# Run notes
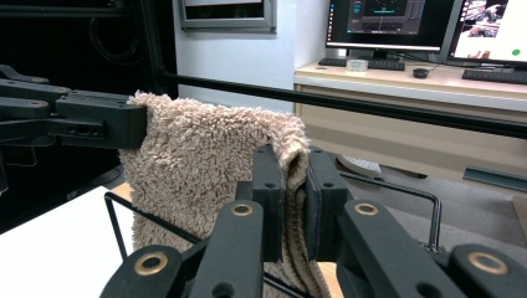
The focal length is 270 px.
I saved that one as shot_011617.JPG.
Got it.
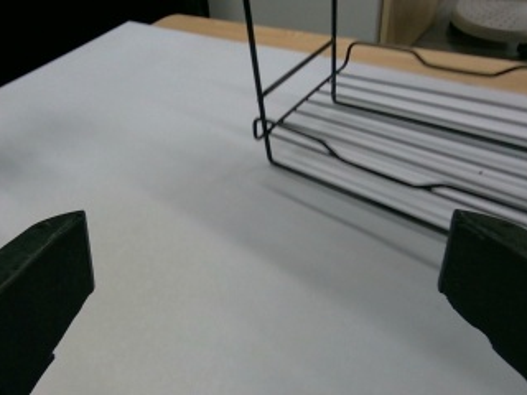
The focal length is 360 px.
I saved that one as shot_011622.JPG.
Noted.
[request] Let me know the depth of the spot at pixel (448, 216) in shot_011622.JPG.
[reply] about 252 millimetres
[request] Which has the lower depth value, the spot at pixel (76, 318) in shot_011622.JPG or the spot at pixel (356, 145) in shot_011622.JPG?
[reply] the spot at pixel (76, 318) in shot_011622.JPG
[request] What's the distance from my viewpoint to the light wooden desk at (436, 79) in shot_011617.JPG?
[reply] about 1136 millimetres
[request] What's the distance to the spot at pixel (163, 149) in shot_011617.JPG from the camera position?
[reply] about 145 millimetres
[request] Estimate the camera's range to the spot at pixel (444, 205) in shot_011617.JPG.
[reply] about 1517 millimetres
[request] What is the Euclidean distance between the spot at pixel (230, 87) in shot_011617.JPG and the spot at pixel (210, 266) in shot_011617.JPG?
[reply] about 1217 millimetres
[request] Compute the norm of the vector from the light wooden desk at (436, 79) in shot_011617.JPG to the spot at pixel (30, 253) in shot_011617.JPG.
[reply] about 1405 millimetres
